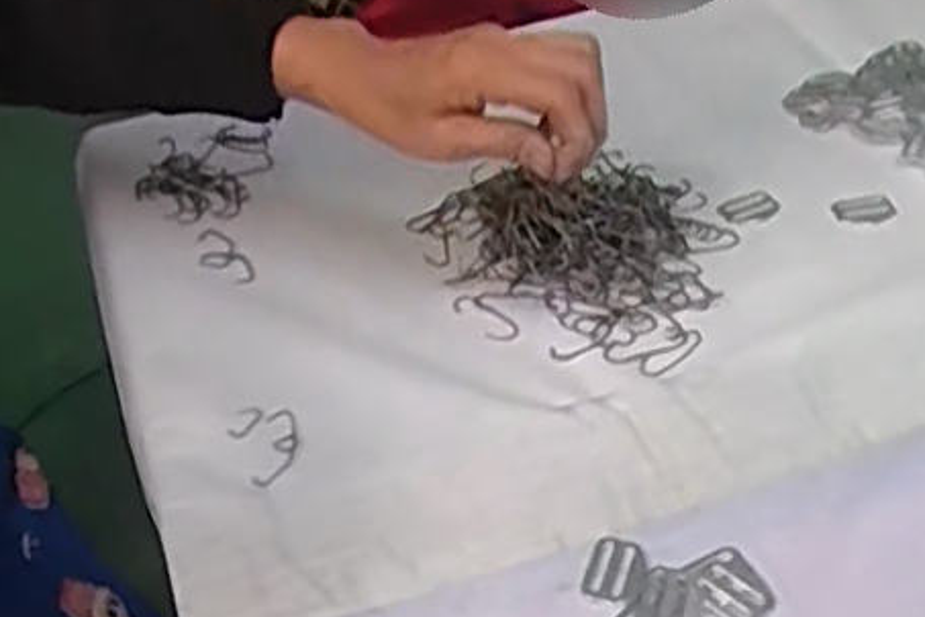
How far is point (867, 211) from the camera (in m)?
0.687
